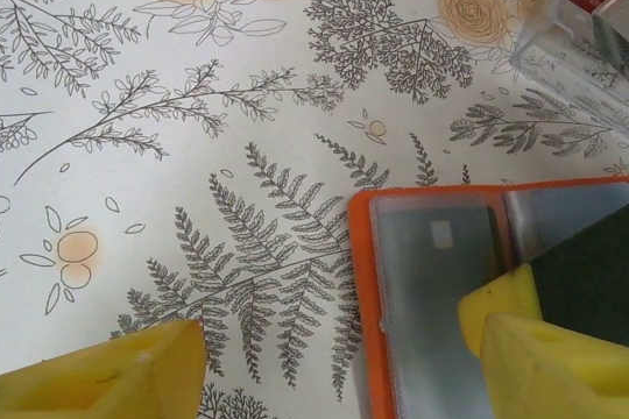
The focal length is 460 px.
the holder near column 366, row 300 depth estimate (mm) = 170
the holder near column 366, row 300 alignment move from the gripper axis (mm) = 10 right, 45 down
